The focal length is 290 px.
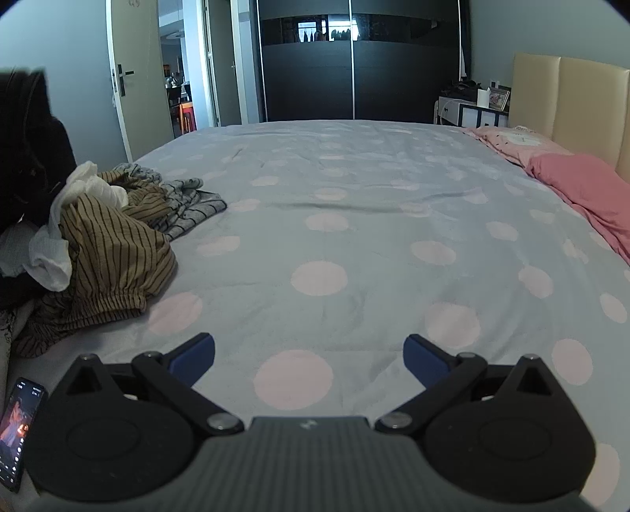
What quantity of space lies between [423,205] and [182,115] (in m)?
3.816

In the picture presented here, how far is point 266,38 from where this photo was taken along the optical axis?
1867 millimetres

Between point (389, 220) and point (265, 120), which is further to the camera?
point (265, 120)

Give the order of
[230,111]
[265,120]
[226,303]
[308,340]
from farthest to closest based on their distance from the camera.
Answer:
[230,111] → [265,120] → [226,303] → [308,340]

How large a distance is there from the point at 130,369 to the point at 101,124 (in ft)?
7.107

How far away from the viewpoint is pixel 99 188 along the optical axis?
369 mm

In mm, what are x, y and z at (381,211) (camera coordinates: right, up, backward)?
(130, 101, -525)

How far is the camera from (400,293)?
34.9cm

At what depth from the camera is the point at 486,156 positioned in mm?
891

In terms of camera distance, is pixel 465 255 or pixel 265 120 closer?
pixel 465 255

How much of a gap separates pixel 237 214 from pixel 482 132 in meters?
1.195

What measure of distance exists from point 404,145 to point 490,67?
5.081 ft

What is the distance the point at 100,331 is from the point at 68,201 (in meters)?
0.188

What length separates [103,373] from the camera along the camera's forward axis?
0.213 ft

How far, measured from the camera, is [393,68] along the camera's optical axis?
189.3cm

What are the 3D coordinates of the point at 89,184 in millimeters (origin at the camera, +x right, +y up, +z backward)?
(-347, 128, -354)

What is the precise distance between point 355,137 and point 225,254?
835 mm

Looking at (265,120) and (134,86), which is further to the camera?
(265,120)

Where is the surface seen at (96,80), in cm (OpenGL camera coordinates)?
(-142.6, 123.4, -127.5)

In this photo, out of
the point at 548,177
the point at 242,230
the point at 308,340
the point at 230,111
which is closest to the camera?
the point at 308,340

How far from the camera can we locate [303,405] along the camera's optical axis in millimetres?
239

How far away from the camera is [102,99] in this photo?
138.8 cm

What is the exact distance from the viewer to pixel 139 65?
1.575m
